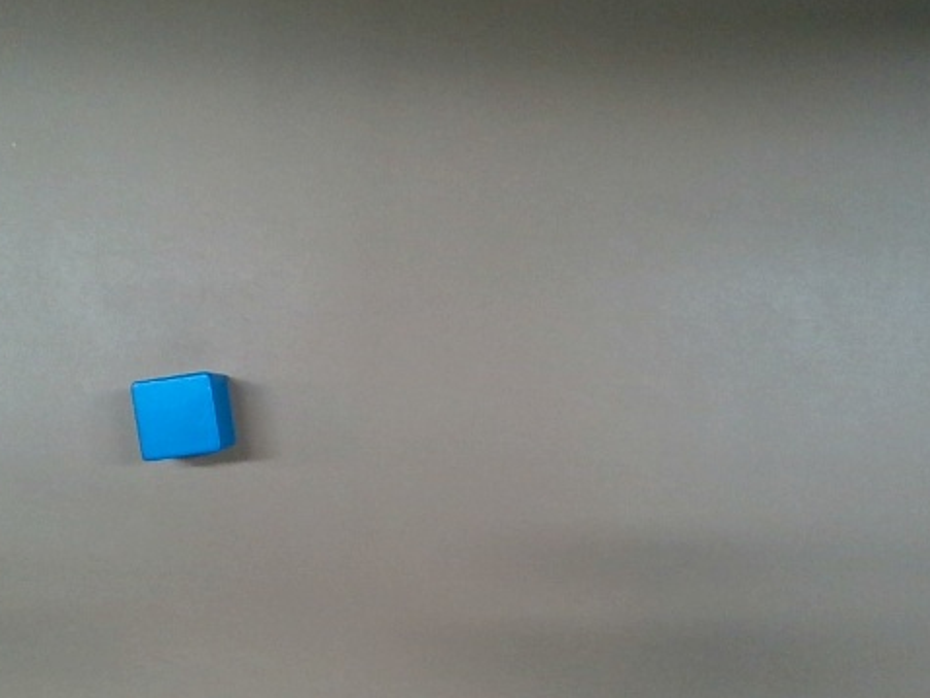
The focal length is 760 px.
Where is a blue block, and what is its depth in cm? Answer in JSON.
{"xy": [183, 413], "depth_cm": 45.3}
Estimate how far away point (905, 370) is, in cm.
49.5
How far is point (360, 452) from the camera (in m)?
0.503
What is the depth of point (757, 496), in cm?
50.3
